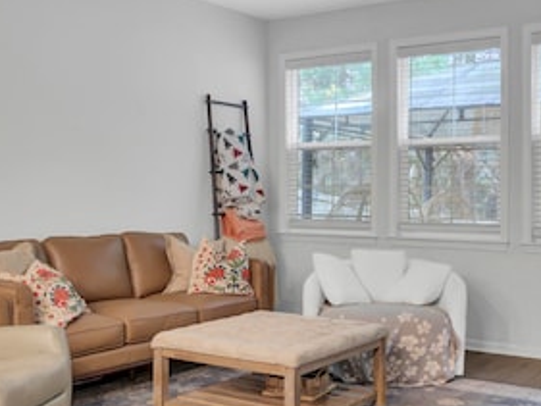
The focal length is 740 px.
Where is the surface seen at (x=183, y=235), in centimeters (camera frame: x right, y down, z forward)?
(-63, 25, 559)

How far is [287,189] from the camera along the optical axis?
21.2 ft

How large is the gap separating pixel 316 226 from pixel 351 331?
2720 millimetres

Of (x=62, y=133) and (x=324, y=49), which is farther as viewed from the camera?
(x=324, y=49)

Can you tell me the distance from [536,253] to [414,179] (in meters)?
1.15

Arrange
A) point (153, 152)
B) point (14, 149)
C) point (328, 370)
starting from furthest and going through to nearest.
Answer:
point (153, 152) > point (14, 149) > point (328, 370)

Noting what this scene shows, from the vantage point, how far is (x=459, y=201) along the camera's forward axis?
214 inches

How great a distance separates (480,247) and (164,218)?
238 cm

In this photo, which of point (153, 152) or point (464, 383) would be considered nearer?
point (464, 383)

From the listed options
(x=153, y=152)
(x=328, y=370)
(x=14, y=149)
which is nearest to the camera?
(x=328, y=370)

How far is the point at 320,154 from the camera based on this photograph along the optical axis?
6.30 meters

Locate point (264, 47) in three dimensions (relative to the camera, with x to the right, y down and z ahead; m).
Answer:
(-0.04, -1.37, 6.57)

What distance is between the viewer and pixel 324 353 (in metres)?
3.32

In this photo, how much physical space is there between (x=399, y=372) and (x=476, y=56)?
246cm

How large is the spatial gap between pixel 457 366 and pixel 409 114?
7.06 ft

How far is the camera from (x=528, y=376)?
445cm

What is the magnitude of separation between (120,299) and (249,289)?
849mm

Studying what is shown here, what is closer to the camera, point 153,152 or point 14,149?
point 14,149

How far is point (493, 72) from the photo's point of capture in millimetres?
5224

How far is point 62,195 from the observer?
16.5ft

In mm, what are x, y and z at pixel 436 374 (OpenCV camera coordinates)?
(984, 1019, 4266)

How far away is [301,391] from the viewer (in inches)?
140

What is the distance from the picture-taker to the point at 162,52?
5.67 m
